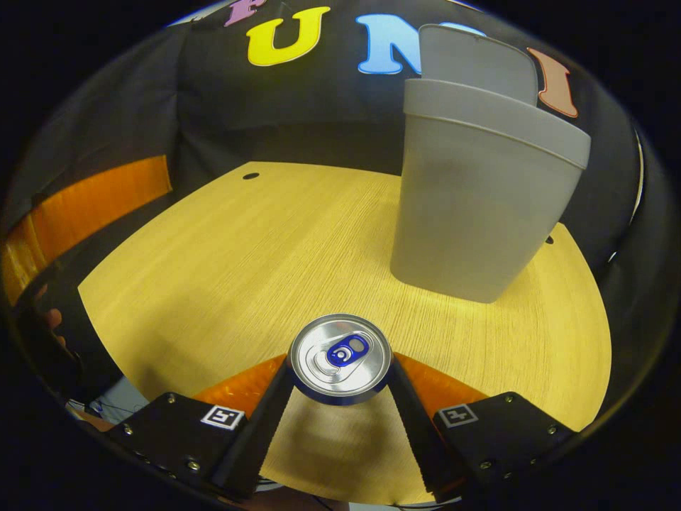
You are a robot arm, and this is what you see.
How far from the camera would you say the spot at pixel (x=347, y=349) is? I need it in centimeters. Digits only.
12.4
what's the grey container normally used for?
holding trash
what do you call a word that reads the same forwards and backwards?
a palindrome
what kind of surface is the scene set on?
It's a light wood-grain tabletop.
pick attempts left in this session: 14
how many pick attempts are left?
There are 14 pick attempts left.
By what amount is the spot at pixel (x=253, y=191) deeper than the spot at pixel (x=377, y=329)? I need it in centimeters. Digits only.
41.3
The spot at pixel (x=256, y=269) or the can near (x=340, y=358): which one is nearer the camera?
can near (x=340, y=358)
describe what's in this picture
A gripper holds a drink can with a blue pull tab over a light wood table, with a grey plastic bin standing behind it and colourful letters on a black backdrop.
